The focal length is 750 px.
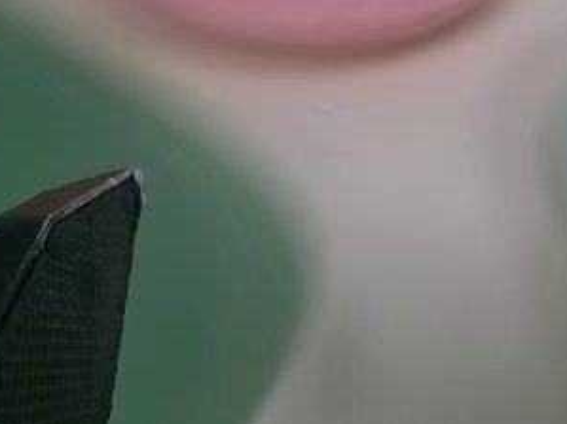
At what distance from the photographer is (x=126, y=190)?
98mm

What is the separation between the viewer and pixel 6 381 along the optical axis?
0.066m

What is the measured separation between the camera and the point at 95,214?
0.285ft

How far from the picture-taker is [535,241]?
0.692 ft

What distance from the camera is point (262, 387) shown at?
183 millimetres

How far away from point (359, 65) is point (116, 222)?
0.614 ft

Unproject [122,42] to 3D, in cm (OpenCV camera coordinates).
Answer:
(-5.9, -6.3, 27.5)

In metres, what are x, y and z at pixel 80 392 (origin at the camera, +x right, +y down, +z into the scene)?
(-0.021, 0.019, 0.081)

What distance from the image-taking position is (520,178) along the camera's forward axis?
22.7 cm

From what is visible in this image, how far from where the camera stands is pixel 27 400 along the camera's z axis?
69 millimetres

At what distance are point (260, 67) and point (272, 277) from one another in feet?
0.312

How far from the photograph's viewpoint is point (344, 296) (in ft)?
0.657

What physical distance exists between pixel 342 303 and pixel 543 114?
4.07 inches

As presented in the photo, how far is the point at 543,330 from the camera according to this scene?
0.630 feet

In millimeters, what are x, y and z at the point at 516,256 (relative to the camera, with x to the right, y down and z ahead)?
(65, 12, 208)

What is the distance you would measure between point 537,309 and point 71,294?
0.487ft
